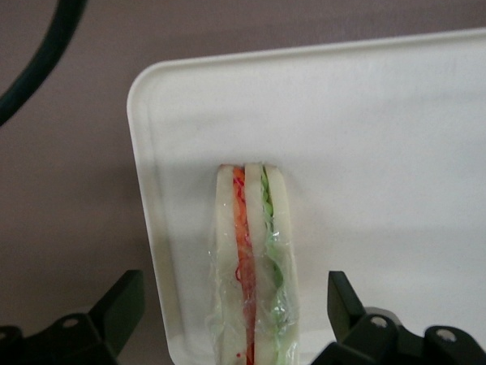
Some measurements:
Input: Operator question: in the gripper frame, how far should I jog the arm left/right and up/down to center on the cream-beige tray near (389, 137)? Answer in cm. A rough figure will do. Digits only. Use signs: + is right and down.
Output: (11, -7)
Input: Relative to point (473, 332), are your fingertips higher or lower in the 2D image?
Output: higher
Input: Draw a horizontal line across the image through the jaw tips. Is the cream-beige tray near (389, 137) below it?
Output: no
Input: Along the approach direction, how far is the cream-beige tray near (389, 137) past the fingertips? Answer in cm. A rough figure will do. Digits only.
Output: 7
